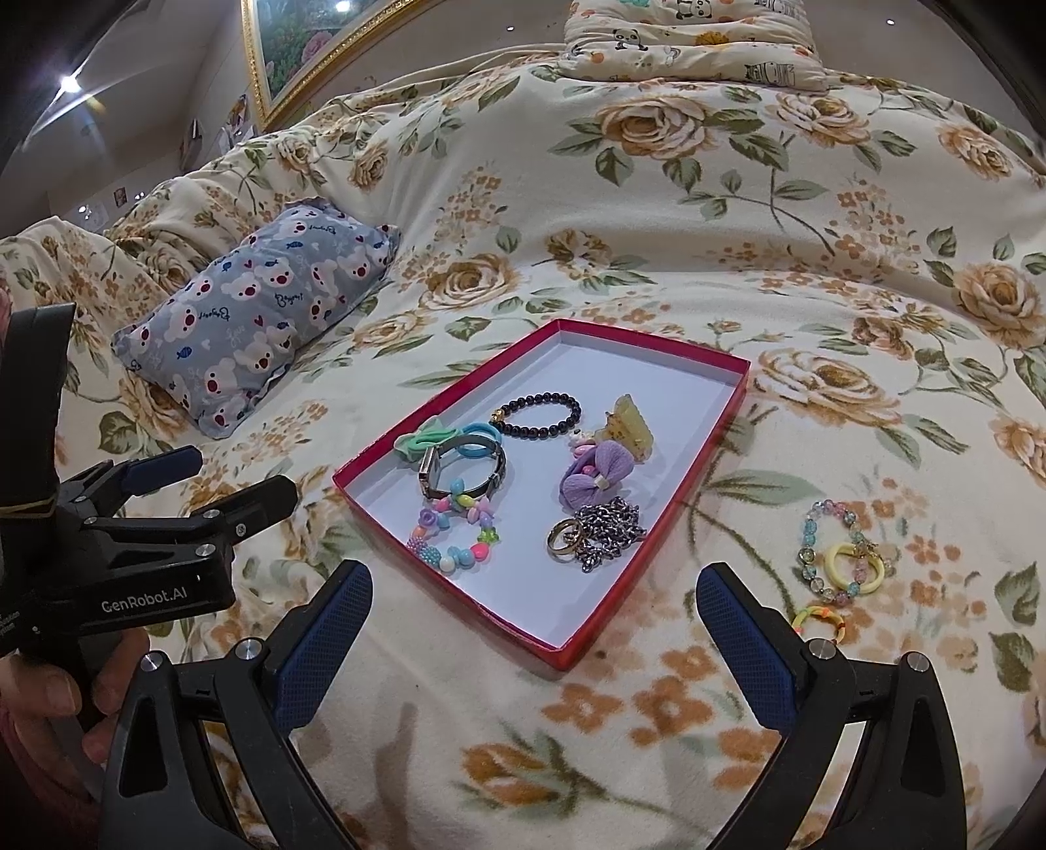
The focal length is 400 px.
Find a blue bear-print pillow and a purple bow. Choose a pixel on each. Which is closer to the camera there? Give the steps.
Blue bear-print pillow: at (227, 337), depth ~ 50.1 cm
Purple bow: at (579, 491), depth ~ 24.2 cm
Compare the depths: 24.2 < 50.1
Answer: purple bow
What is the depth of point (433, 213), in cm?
64.2
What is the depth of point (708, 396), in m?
0.317
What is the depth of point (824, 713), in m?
0.045
